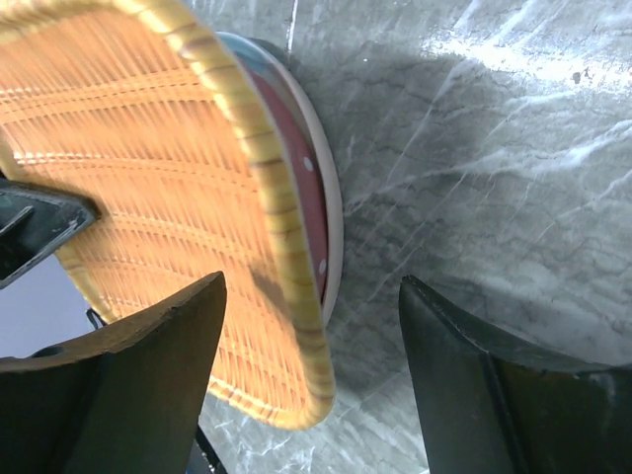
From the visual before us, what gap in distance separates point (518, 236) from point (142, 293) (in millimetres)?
199

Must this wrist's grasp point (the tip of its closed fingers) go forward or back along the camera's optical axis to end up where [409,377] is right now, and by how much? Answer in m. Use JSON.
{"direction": "forward", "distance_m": 0.023}

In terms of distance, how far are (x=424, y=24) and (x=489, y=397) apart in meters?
0.125

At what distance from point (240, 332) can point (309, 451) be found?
0.113m

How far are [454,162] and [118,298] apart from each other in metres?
0.214

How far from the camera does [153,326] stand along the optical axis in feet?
0.300

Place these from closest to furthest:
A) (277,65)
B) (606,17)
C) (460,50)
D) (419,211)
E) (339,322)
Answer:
(606,17), (460,50), (419,211), (277,65), (339,322)

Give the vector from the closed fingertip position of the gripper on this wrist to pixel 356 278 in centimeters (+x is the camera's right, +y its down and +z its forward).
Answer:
(2.1, 0.3, 3.6)

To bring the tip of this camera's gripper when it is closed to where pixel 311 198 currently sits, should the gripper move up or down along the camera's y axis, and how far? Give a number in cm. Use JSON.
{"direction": "up", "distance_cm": 3.4}

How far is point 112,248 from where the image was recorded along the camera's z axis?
218 mm

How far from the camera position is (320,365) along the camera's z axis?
143 millimetres

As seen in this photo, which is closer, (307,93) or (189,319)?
(189,319)

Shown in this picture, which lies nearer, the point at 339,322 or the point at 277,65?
the point at 277,65

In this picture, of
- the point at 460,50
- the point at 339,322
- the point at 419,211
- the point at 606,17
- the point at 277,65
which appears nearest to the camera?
the point at 606,17

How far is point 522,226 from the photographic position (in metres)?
0.125

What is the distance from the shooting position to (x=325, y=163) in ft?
0.561

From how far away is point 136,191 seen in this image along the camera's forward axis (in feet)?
0.595

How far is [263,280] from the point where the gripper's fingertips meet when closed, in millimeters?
20

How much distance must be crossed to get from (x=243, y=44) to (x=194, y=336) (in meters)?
0.143

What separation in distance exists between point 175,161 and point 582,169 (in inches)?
5.53

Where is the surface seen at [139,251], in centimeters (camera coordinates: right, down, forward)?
(-9.8, 0.9, 20.6)

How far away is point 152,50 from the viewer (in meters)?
0.120

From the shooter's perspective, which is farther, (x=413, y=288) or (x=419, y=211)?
(x=419, y=211)

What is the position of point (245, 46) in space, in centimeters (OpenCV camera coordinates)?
(-3.8, -9.1, 18.7)

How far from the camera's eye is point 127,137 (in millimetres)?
161

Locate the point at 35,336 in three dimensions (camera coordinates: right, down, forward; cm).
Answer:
(-54.1, 19.0, 71.8)

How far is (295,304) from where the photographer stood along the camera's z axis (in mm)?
130
